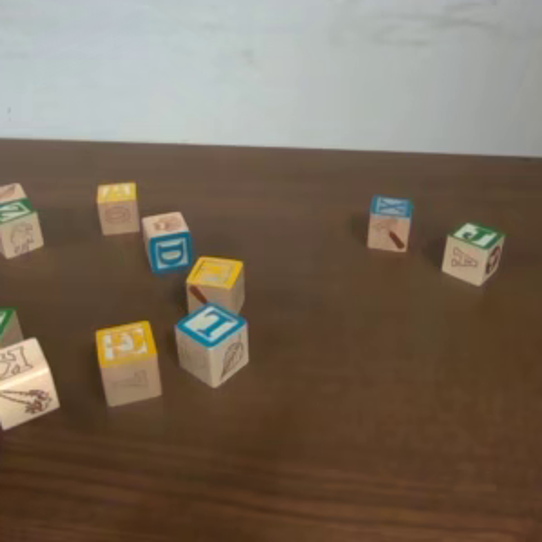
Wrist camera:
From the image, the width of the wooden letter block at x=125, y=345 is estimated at 3.1cm.
